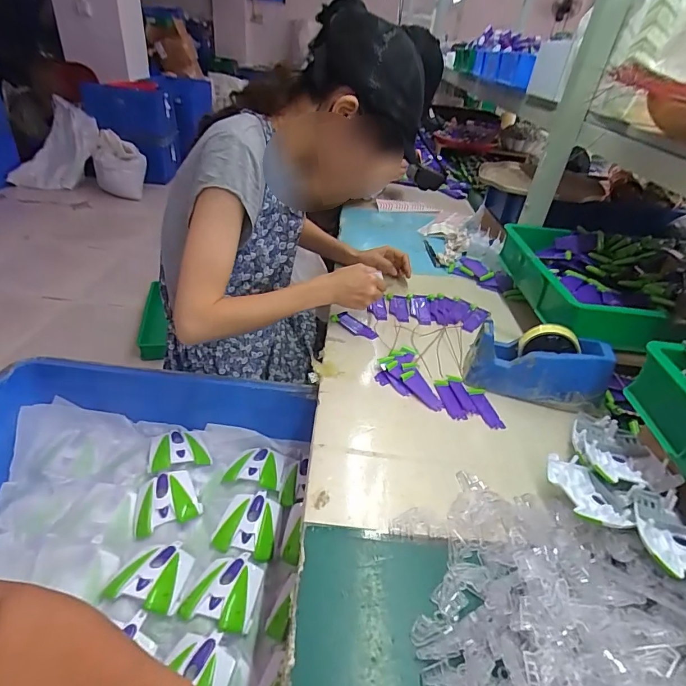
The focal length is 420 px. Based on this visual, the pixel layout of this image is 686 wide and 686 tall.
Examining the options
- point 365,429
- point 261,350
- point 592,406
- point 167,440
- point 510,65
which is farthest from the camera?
point 510,65

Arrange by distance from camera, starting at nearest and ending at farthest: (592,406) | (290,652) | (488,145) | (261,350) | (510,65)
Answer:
(290,652), (592,406), (261,350), (510,65), (488,145)

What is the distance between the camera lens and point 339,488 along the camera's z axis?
498 millimetres

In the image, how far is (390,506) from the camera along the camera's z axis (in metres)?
0.486

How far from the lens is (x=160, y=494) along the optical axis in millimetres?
648

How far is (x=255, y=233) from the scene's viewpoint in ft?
2.345

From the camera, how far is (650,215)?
1.027 meters

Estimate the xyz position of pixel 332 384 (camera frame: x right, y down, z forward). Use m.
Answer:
(-0.016, 0.064, 0.648)

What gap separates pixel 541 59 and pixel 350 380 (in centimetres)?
89.8

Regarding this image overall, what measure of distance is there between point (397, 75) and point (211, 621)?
0.750 meters

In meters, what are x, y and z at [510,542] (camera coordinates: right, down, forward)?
(0.182, 0.216, 0.460)

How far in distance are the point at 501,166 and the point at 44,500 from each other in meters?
1.262

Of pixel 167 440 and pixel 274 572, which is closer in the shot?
pixel 274 572

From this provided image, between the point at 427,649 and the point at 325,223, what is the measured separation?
111.9cm

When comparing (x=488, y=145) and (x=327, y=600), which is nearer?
(x=327, y=600)

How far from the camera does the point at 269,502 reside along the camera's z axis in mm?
667

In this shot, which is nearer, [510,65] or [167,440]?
[167,440]

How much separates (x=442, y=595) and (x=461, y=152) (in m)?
1.943

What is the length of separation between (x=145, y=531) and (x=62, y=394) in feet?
0.969

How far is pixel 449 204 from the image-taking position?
1518 mm

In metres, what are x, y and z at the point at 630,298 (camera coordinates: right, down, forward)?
(0.512, -0.080, 0.757)

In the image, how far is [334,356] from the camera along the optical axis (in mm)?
705

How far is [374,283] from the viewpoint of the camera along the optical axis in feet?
2.358
